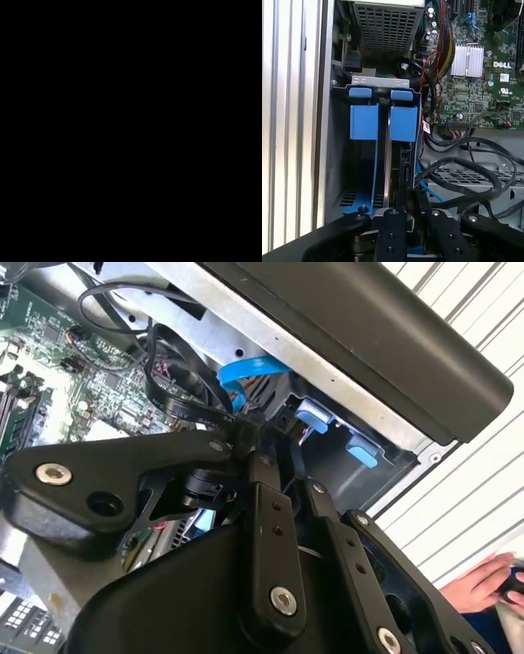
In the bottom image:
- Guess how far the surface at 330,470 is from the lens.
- Maybe 22.4 cm.
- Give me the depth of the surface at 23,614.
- About 33.8 cm.
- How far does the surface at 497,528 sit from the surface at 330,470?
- That's roughly 27.7 cm.
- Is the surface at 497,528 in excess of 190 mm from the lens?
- yes
